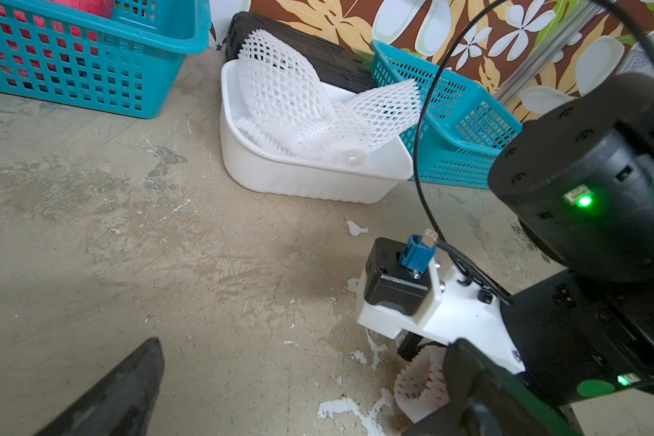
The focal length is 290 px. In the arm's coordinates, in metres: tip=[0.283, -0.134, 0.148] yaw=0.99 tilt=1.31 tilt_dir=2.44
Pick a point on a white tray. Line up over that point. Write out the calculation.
White tray: pixel (263, 171)
Going straight down, the gripper lands at: (214, 433)
Error right in the image: about -0.005 m (as if seen from straight overhead; perspective puts the point's pixel right of the landing spot)
Error up in the image: about 0.184 m
Image right, in the arm's axes = (cos(yaw), sin(yaw)) = (cos(0.99), sin(0.99)) = (0.549, 0.836)
Image up, in the arm's axes = (-sin(yaw), cos(yaw)) = (-0.836, 0.549)
Move = error right * image right + error up * image up = -0.005 * (0.549, 0.836) + 0.184 * (-0.836, 0.549) = (-0.157, 0.097) m
New position = tip + move = (0.283, -0.134) + (-0.157, 0.097) = (0.126, -0.037) m
Length of the move = sqrt((-0.157)^2 + 0.097^2) = 0.185 m
Lined up already (within 0.02 m)? 0.185 >= 0.02, so no
